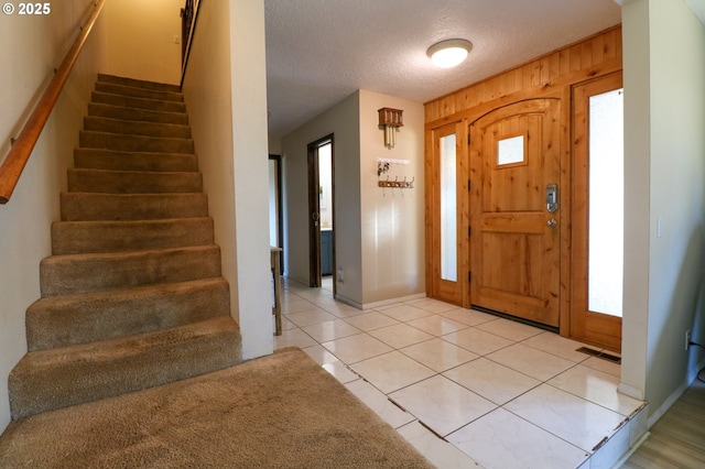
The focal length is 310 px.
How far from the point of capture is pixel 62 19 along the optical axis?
2.23 meters

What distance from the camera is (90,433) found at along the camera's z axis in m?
1.24

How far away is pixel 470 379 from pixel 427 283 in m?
2.01

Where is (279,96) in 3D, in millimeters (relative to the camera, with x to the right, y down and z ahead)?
(-826, -1558, 3521)

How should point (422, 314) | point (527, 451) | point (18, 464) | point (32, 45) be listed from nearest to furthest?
1. point (18, 464)
2. point (527, 451)
3. point (32, 45)
4. point (422, 314)

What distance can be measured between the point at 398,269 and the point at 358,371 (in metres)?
1.85

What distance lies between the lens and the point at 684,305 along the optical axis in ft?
6.58

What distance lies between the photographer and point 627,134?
5.71 ft

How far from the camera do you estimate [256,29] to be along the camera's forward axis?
181 cm

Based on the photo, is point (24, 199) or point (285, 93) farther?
point (285, 93)

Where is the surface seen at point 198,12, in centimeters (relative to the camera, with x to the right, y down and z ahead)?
(-137, -197, 278)

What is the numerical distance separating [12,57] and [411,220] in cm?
337

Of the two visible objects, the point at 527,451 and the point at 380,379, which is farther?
the point at 380,379

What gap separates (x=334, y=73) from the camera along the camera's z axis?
2.99 metres

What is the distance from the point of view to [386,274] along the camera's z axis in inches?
144

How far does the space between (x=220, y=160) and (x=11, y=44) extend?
101 cm

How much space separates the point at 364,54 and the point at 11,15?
2.13 m

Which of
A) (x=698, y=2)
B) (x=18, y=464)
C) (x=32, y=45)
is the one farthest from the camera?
(x=698, y=2)

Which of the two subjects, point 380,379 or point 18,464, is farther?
point 380,379

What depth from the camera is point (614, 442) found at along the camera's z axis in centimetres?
147

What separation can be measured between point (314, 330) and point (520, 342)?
171cm

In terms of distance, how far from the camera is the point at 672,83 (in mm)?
1863

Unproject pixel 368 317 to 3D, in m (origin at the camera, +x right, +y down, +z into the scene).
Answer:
(0.16, 0.85, 3.19)
